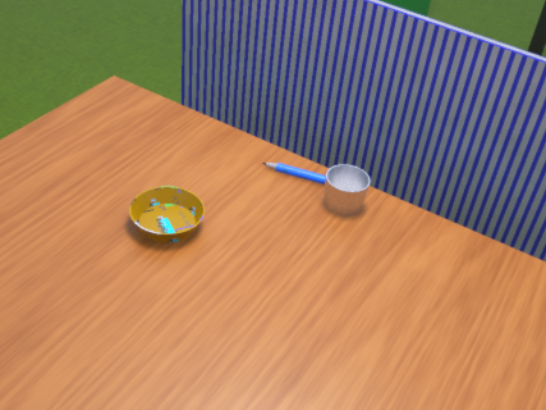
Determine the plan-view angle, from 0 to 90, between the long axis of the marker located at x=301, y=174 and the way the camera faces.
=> 76 degrees
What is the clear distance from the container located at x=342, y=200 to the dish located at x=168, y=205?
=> 7.7 inches
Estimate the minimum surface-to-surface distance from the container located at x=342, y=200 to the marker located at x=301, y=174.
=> 0.3 inches
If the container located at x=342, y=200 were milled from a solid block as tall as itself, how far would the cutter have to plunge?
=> 1.9 inches
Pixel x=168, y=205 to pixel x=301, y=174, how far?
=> 9.1 inches
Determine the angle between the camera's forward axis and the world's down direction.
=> 51 degrees
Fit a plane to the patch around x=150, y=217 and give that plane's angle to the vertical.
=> 89 degrees
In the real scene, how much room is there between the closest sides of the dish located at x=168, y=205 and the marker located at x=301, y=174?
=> 6.4 inches
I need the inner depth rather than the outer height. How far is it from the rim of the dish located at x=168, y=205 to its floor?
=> 0.9 inches
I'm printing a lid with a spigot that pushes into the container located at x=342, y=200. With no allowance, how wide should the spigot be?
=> 2.6 inches
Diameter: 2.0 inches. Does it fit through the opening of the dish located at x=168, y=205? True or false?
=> True
